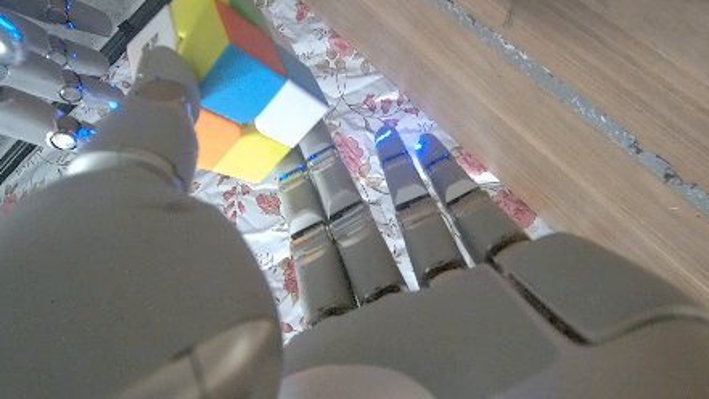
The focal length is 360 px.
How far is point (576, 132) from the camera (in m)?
0.271
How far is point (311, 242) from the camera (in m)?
0.127
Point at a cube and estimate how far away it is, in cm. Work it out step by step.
Position in the image: (298, 105)
Endpoints: (277, 94), (328, 109)
Span in pixels = √((328 - 277)² + (109 - 94)²) = 53 px
Physical span ≈ 1.9 cm
Depth = focal length · physical span / span in pixels = 360 · 1.9 / 53 = 12.9 cm
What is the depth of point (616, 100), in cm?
21.5
